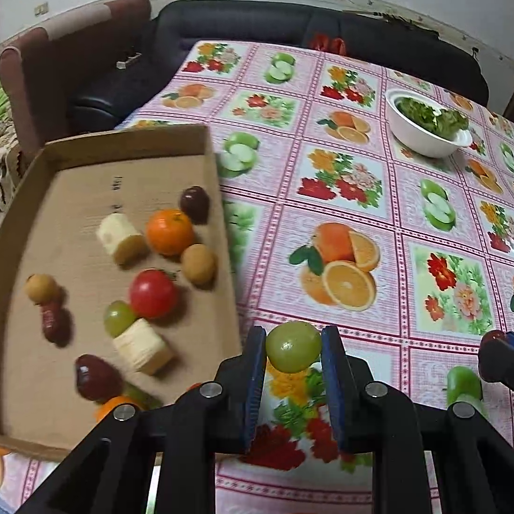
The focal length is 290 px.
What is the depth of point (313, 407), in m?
0.175
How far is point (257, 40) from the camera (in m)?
1.125
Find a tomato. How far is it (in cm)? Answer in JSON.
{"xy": [154, 293], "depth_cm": 17.0}
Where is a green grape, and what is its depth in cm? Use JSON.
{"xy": [292, 345], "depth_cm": 11.8}
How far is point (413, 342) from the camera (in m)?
0.214
